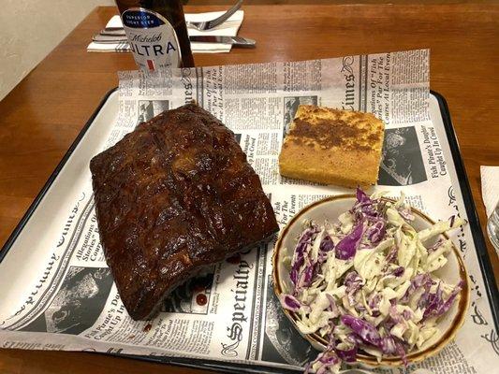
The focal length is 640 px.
Q1. Quick check: the ceramic coleslaw bowl near 443,273 wider than 2 inches? Write 1 for yes and 0 for no.
A1. 1

Q2. will need to grip the glazed rib meat, how wide is it
(in inches) No need to be exact.
A2. 6 inches

Q3. How far from the camera would you say the glazed rib meat is? (in inches) No need to be exact.
A3. 19 inches

